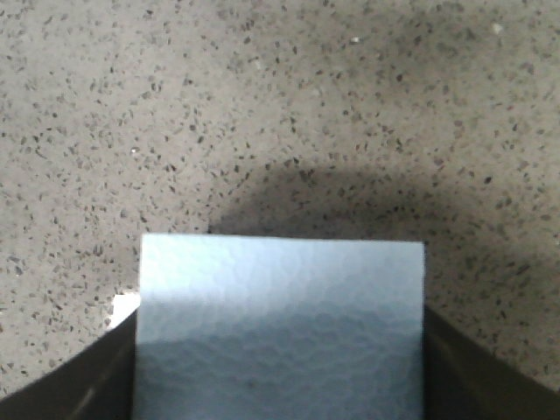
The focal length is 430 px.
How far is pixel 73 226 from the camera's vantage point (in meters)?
0.159

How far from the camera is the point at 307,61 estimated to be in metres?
0.153

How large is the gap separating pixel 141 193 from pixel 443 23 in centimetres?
12.2

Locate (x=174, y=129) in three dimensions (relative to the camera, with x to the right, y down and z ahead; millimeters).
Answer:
(-37, -26, 157)

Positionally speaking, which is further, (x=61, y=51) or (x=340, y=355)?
(x=61, y=51)

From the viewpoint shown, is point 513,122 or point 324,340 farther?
point 513,122

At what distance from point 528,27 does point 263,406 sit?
5.74 inches

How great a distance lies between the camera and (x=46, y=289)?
0.159m

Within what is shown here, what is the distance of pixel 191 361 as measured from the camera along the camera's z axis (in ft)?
0.287

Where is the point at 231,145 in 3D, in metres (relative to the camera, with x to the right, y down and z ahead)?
(-0.016, -0.019, 0.155)

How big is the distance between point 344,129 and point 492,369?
0.094 m

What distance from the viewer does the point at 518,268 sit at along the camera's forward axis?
5.76 inches

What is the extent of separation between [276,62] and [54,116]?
0.276 ft

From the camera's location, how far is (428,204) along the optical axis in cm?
14.9

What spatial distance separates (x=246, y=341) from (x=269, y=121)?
0.285 feet

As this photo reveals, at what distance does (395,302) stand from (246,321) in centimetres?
3.1

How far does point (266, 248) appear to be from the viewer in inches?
3.57

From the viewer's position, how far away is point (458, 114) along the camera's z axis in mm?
149

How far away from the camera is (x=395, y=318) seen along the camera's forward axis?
90 millimetres

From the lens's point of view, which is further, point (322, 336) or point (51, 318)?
point (51, 318)

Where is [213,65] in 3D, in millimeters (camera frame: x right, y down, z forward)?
(-23, -49, 156)
